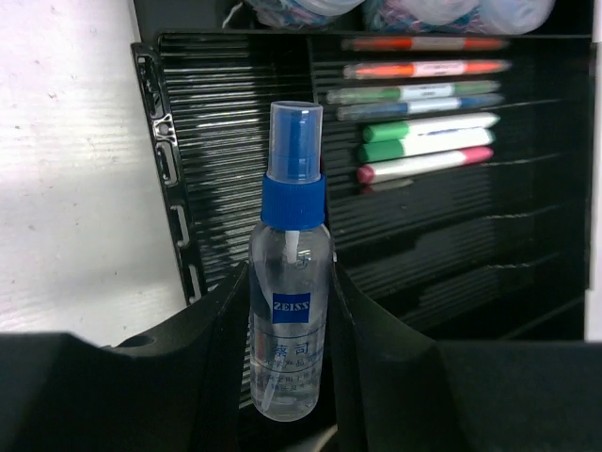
Question: What depth would a depth sensor at the camera report for the orange highlighter seen at x=362, y=71?
Options: 11cm | 23cm | 5cm
Answer: 23cm

Question: Edge to edge, how wide is the blue-capped bottle? Round it.
Answer: 3cm.

